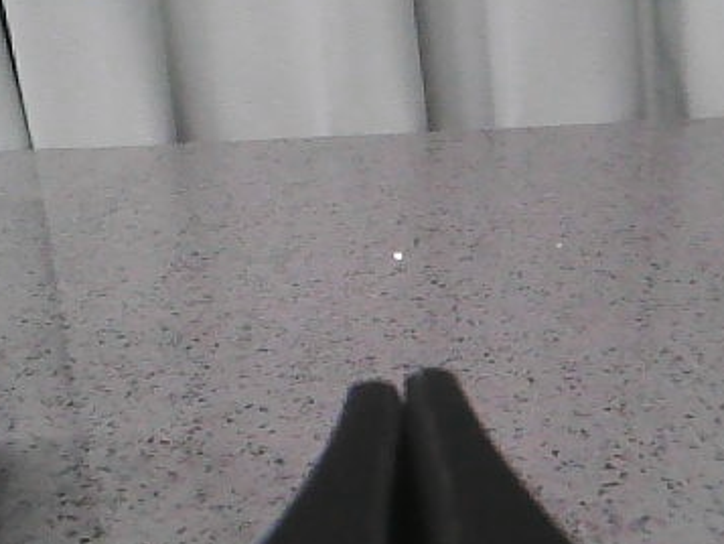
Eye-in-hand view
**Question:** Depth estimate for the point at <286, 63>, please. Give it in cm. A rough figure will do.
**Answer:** 65 centimetres

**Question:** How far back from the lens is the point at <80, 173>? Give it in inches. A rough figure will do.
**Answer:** 24 inches

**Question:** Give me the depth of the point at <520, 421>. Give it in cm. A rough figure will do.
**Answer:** 32 centimetres

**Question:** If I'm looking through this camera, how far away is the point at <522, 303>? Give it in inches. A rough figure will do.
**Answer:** 16 inches

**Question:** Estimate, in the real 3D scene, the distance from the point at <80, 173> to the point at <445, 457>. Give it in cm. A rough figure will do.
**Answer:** 56 centimetres

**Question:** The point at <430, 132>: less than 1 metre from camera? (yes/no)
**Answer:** Yes

